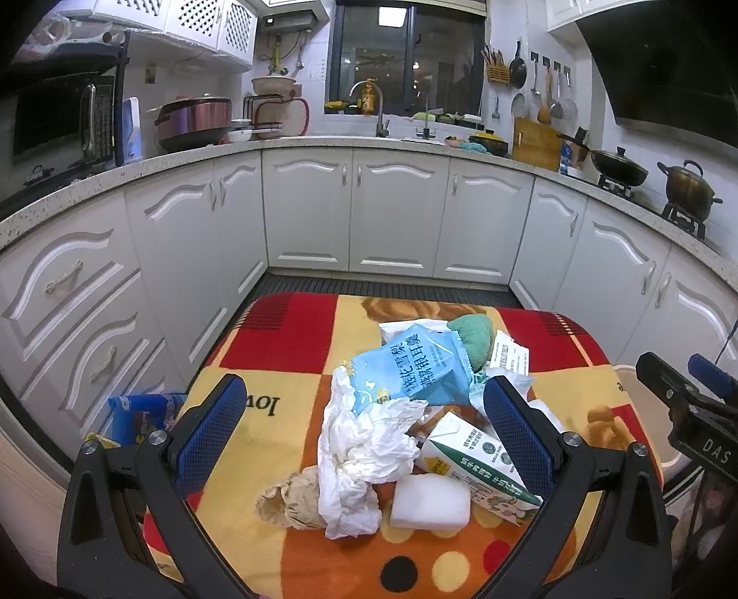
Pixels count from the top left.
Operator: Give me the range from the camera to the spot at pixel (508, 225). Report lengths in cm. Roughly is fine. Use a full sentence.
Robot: The range from the camera to the spot at pixel (508, 225) is 133 centimeters.
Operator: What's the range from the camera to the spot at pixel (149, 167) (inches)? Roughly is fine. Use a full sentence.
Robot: The estimated depth of the spot at pixel (149, 167) from the camera is 19 inches.
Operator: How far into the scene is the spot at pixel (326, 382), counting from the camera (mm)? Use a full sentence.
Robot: The camera sees the spot at pixel (326, 382) at a depth of 305 millimeters.
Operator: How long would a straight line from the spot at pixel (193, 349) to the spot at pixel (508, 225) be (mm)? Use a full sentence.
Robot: Taking depth into account, the spot at pixel (193, 349) and the spot at pixel (508, 225) are 1534 millimeters apart.
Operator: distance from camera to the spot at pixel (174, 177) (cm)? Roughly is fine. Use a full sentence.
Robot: The spot at pixel (174, 177) is at a depth of 61 centimeters.
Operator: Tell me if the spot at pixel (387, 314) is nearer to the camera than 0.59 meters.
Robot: Yes.
